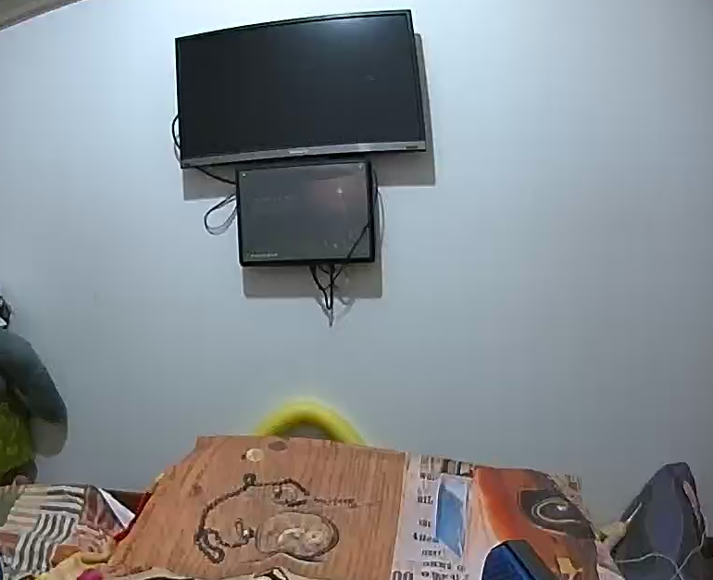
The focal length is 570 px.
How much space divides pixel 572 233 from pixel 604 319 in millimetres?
270

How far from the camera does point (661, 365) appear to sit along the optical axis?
1618 millimetres

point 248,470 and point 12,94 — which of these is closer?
point 248,470

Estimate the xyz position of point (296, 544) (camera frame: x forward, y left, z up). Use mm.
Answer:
(811, 83, -387)

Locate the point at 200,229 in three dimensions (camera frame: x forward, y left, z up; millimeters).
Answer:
(1746, 481, 197)

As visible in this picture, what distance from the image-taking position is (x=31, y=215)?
70.80 inches

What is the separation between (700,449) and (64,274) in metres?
2.247

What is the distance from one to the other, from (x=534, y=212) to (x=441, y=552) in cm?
112.8

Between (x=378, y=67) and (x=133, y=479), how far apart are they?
1576 mm

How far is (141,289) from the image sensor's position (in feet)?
5.806

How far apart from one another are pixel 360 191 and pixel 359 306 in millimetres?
341

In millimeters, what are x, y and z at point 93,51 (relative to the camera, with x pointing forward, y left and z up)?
(1760, 875, 889)

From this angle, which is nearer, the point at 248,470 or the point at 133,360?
the point at 248,470

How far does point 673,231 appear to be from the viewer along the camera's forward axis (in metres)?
1.599

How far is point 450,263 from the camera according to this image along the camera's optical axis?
1.675 m

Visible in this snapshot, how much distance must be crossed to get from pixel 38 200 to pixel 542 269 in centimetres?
168.8

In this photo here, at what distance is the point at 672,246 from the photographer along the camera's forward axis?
1.601 m

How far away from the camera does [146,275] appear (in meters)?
1.767

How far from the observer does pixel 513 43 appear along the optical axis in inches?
64.06

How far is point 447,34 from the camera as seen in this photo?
1.647 m

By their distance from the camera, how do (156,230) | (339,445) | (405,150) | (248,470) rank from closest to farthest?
(248,470)
(339,445)
(405,150)
(156,230)

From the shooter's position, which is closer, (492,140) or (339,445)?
(339,445)

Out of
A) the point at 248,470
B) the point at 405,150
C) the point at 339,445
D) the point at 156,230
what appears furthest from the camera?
the point at 156,230
